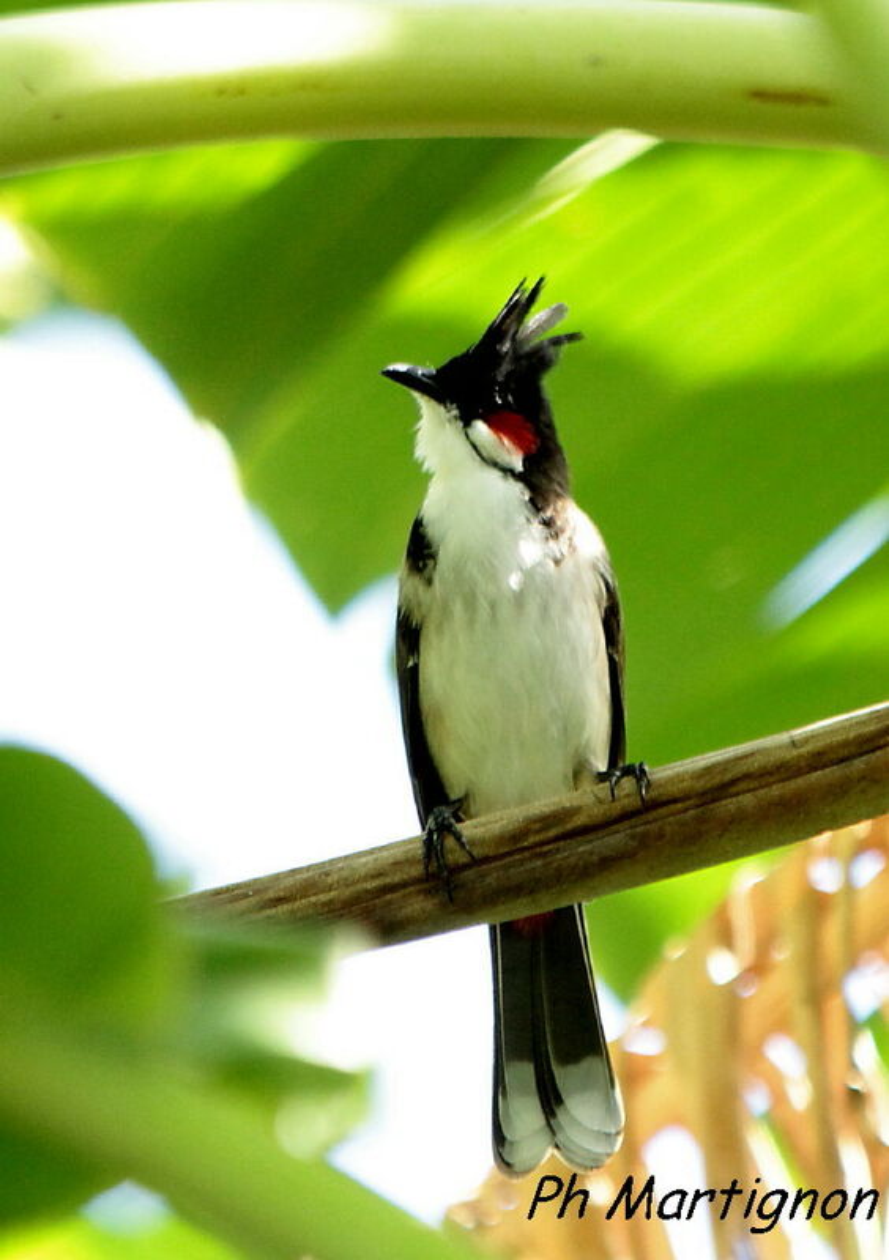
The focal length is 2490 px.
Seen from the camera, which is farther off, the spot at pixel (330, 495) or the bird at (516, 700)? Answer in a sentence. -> Looking at the spot at pixel (330, 495) and the bird at (516, 700), the one further back is the bird at (516, 700).
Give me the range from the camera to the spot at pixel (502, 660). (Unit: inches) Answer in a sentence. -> The depth of the spot at pixel (502, 660) is 21.3 inches.
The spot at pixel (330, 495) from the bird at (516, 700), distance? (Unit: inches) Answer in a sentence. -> The segment joining the spot at pixel (330, 495) and the bird at (516, 700) has a length of 5.2 inches.
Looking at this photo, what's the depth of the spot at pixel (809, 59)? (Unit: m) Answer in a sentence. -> The spot at pixel (809, 59) sits 0.278 metres from the camera.
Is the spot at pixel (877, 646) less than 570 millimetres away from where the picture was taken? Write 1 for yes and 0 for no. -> 1
